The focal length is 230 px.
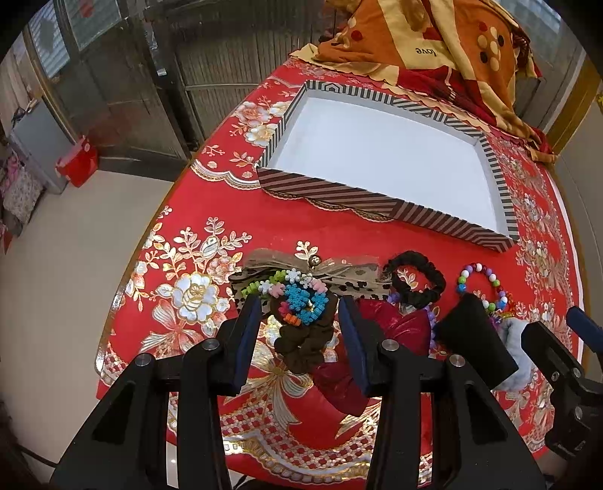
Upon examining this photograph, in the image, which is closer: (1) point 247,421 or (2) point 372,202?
(1) point 247,421

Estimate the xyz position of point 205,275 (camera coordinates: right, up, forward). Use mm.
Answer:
(-92, -28, 218)

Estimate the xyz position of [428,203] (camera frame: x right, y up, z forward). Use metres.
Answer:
(0.159, 0.053, 0.250)

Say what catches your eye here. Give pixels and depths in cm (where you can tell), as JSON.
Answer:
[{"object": "red velvet scrunchie", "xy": [391, 327], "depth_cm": 16.7}, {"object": "leopard bow", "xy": [347, 273], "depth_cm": 19.3}, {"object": "brown scrunchie", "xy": [302, 345], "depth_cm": 17.2}, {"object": "colourful snowflake bracelet", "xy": [302, 298]}]

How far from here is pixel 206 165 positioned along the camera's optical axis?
26.7 cm

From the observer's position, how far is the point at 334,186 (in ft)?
0.716

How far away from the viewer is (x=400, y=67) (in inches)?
14.97

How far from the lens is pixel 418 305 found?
0.181 m

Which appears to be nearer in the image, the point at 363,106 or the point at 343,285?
the point at 343,285

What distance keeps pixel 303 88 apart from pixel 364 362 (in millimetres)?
375

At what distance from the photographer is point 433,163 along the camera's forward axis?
0.281m

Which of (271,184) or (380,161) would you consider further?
(380,161)

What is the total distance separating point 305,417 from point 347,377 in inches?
2.21

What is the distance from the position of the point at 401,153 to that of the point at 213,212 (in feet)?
0.857

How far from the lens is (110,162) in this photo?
4.762 feet

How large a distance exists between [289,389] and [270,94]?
0.430 metres

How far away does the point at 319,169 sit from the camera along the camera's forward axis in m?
0.271

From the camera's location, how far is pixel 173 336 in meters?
0.191
